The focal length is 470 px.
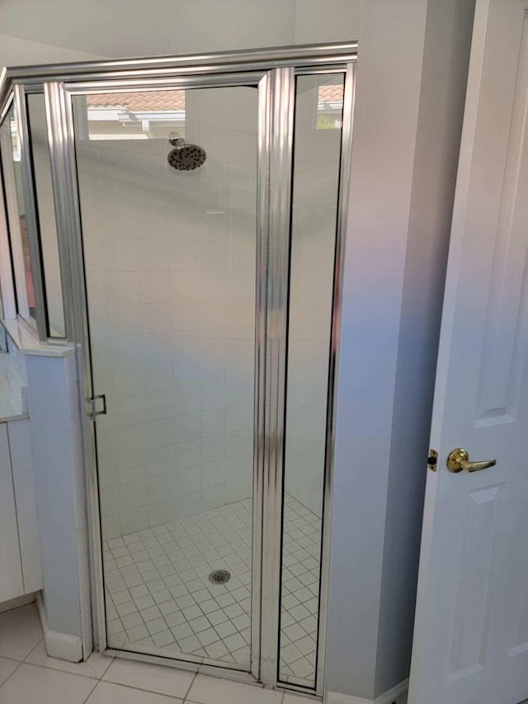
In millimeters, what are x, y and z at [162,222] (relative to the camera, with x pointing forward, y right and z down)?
(2014, -431, -552)

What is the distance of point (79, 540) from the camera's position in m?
1.55

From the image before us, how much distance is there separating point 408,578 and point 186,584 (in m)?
0.93

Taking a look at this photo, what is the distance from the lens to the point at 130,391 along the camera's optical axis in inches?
80.8

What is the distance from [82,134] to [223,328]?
957mm

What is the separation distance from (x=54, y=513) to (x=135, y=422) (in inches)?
23.2

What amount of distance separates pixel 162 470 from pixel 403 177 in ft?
5.62

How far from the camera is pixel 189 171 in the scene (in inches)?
79.0

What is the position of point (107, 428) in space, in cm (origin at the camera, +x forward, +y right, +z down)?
(181, -60, 29)

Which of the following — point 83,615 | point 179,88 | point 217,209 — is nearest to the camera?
point 179,88

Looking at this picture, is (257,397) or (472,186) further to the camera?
(257,397)

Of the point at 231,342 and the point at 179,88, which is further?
the point at 231,342

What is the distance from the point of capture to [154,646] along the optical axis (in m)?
1.65

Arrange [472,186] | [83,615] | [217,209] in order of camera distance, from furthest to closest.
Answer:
[217,209], [83,615], [472,186]

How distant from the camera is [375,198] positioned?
3.62ft

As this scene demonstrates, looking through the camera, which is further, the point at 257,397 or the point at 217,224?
the point at 217,224

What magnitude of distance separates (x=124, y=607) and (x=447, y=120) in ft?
6.19

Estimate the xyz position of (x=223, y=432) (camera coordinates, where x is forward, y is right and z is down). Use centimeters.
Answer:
(219, -19, 37)

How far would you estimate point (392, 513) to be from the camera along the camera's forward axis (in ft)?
4.25

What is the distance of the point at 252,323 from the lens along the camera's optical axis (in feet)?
5.23

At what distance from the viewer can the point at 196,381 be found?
7.39 feet

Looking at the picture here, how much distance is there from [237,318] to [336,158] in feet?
2.95

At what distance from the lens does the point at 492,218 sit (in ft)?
3.54
